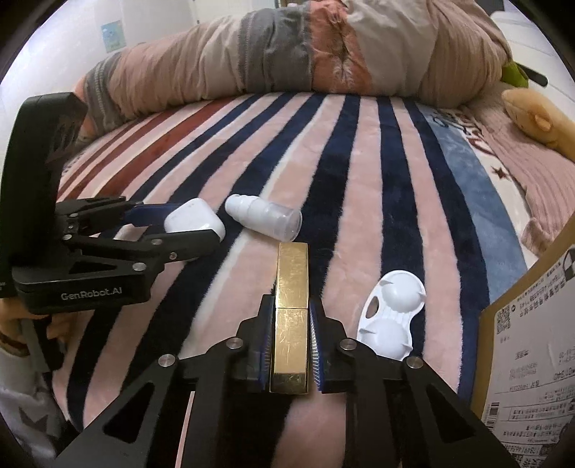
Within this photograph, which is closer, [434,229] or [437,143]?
[434,229]

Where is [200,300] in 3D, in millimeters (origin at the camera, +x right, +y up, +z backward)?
(-57, -36, -134)

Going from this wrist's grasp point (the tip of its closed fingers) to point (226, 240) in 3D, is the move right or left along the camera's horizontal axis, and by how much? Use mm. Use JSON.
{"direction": "left", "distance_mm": 47}

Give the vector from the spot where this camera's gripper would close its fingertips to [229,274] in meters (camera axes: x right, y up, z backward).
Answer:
(-0.040, 0.017, -0.016)

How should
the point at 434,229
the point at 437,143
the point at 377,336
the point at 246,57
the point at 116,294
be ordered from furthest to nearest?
the point at 246,57, the point at 437,143, the point at 434,229, the point at 377,336, the point at 116,294

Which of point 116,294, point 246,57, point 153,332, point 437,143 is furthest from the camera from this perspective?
point 246,57

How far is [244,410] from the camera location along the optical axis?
0.091m

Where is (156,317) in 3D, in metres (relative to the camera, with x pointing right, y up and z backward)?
(-0.090, -0.050, -0.128)

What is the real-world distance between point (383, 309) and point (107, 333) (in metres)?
0.195

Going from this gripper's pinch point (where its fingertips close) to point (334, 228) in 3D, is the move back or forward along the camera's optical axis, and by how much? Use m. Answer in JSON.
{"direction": "forward", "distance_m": 0.032}

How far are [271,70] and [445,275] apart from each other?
478 millimetres

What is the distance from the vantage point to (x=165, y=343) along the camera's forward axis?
116 millimetres

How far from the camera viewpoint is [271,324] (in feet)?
0.307

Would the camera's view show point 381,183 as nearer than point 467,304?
No

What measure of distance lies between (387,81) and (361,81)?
0.058 meters

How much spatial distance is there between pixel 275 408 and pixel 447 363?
10.3 cm

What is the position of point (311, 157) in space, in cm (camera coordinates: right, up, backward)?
(2.6, 9.4, -22.4)

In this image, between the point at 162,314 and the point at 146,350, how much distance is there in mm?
28

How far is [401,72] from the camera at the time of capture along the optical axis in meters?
0.296

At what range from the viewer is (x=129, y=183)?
24.2cm

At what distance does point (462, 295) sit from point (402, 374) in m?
0.098

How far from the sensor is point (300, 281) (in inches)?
4.43

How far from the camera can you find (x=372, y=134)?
260 mm

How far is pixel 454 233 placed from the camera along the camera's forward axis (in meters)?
0.147

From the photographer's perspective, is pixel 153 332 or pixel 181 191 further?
pixel 181 191

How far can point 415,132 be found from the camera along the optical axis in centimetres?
26.6

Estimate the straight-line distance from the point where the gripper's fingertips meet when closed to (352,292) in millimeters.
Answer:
39
